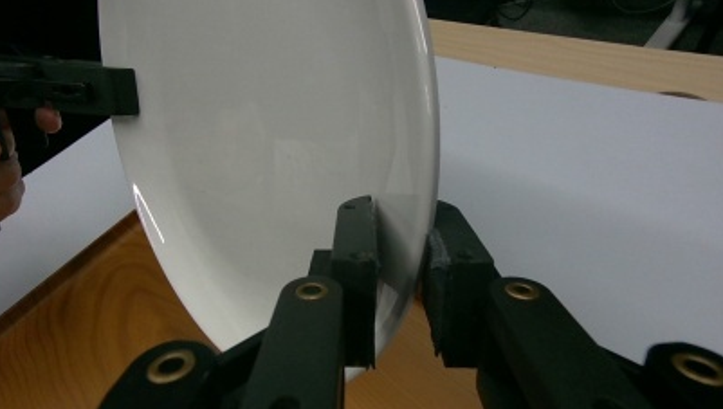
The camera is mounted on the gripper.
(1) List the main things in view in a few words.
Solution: White plate, black grippers, fingers, wooden surface, white sheet
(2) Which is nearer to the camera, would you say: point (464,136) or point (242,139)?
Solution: point (242,139)
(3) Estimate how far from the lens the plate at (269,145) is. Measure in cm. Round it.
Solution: 16 centimeters
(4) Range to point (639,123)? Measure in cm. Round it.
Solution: 29 centimeters
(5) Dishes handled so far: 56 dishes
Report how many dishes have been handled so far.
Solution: So far, 56 dishes have been handled.
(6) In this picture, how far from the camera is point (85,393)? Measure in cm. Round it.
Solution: 25 centimeters
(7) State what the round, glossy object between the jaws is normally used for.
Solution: It is a plate, normally used for serving or eating food.
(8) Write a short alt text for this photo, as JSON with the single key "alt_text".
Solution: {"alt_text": "A white plate held upright between black gripper jaws above a wooden surface"}
